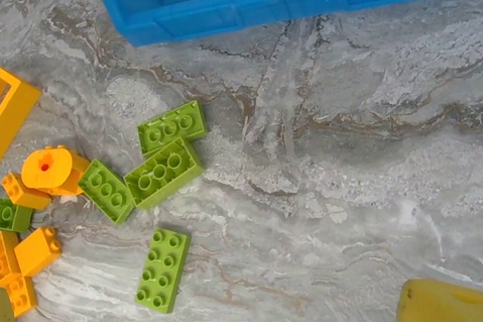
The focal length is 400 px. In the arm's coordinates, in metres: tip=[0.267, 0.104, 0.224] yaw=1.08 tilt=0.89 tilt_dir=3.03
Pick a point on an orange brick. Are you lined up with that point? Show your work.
Orange brick: pixel (39, 248)
Where the gripper would land if it went straight down: (331, 299)
Error right in the image ≈ -0.258 m
Error up in the image ≈ 0.050 m
Image right, in the arm's axes = (cos(yaw), sin(yaw)) = (cos(1.08), sin(1.08)) = (0.471, 0.882)
Image up, in the arm's axes = (-sin(yaw), cos(yaw)) = (-0.882, 0.471)
Move = error right × image right + error up × image up = -0.258 × (0.471, 0.882) + 0.050 × (-0.882, 0.471) = (-0.166, -0.204) m
Target = tip + move = (0.267, 0.104) + (-0.166, -0.204) = (0.101, -0.100) m
Distance to move = √((-0.166)² + (-0.204)²) = 0.263 m
Lined up (within 0.02 m)? 0.263 ≥ 0.02, so no
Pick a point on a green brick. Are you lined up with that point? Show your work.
Green brick: pixel (169, 245)
Where the gripper would land if it went straight down: (331, 299)
Error right in the image ≈ -0.120 m
Error up in the image ≈ 0.044 m
Image right, in the arm's axes = (cos(yaw), sin(yaw)) = (cos(1.08), sin(1.08)) = (0.471, 0.882)
Image up, in the arm's axes = (-sin(yaw), cos(yaw)) = (-0.882, 0.471)
Move = error right × image right + error up × image up = -0.120 × (0.471, 0.882) + 0.044 × (-0.882, 0.471) = (-0.095, -0.085) m
Target = tip + move = (0.267, 0.104) + (-0.095, -0.085) = (0.172, 0.019) m
Distance to move = √((-0.095)² + (-0.085)²) = 0.127 m
Lined up (within 0.02 m)? 0.127 ≥ 0.02, so no
